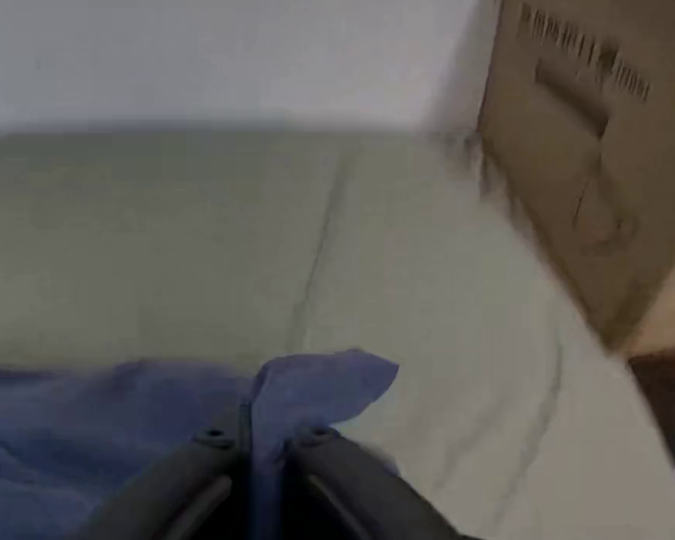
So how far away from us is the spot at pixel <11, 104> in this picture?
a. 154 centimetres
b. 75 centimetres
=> b.
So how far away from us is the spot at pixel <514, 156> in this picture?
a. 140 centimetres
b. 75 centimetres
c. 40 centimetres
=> b.
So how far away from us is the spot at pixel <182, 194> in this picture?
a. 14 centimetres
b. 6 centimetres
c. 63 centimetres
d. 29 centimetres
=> c.
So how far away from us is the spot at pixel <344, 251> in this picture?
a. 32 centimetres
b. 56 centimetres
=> b.
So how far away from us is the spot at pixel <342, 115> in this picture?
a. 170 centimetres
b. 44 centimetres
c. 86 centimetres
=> c.
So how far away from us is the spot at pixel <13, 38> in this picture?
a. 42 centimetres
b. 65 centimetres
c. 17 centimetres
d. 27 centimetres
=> b.
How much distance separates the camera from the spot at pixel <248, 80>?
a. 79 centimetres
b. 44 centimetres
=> a.
